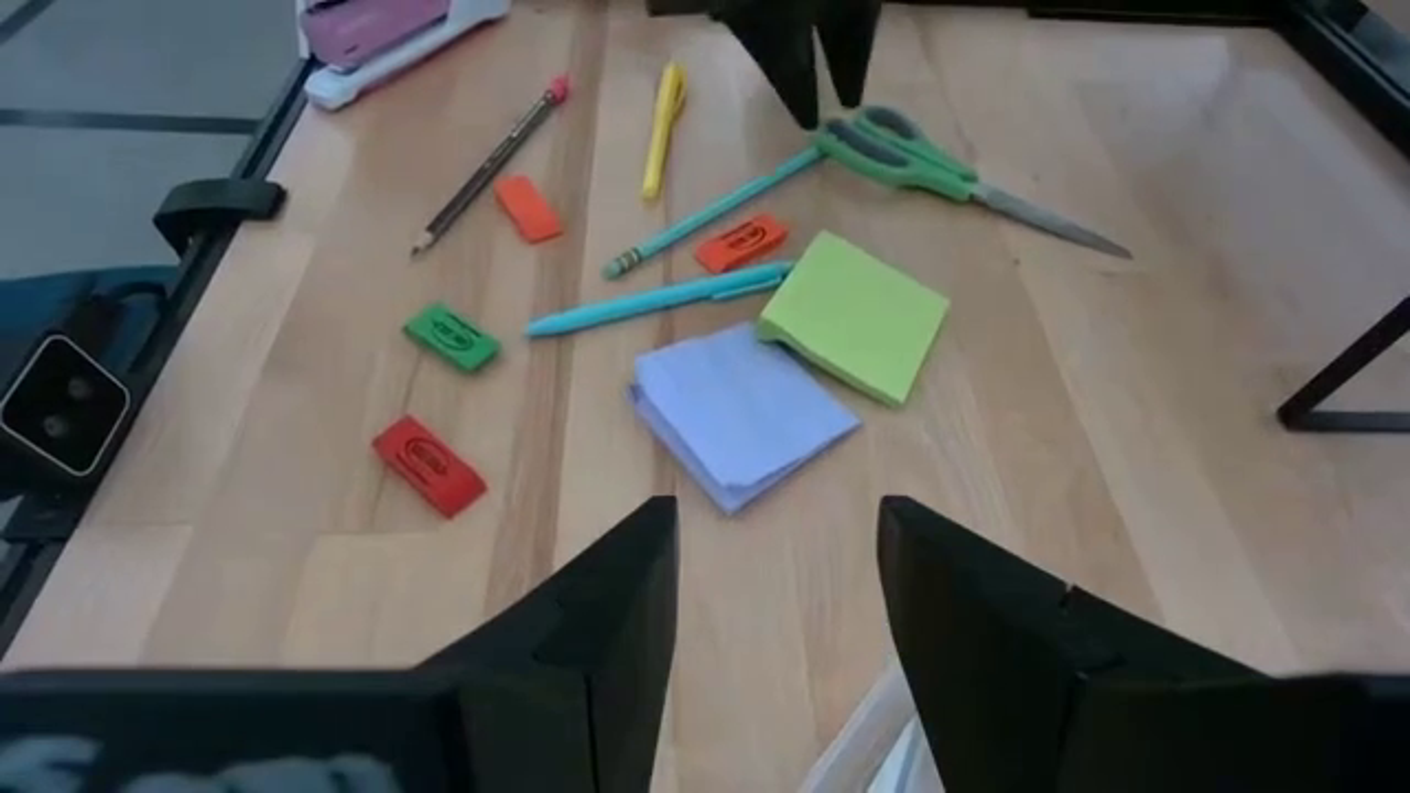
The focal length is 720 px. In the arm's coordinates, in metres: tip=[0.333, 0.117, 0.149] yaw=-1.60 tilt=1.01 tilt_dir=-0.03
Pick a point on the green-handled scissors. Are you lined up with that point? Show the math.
Green-handled scissors: at (877, 144)
Going straight down, the gripper lands at: (732, 748)
Error right in the image ≈ 0.090 m
Error up in the image ≈ 0.327 m
Image right, in the arm's axes = (cos(yaw), sin(yaw)) = (cos(-1.60), sin(-1.60)) = (-0.029, -1.000)
Image up, in the arm's axes = (-sin(yaw), cos(yaw)) = (1.000, -0.029)
Move = error right × image right + error up × image up = 0.090 × (-0.029, -1.000) + 0.327 × (1.000, -0.029) = (0.324, -0.099) m
Target = tip + move = (0.333, 0.117) + (0.324, -0.099) = (0.657, 0.018) m
Length of the move = √(0.324² + (-0.099)²) = 0.339 m
Lined up (within 0.02 m)? 0.339 ≥ 0.02, so no
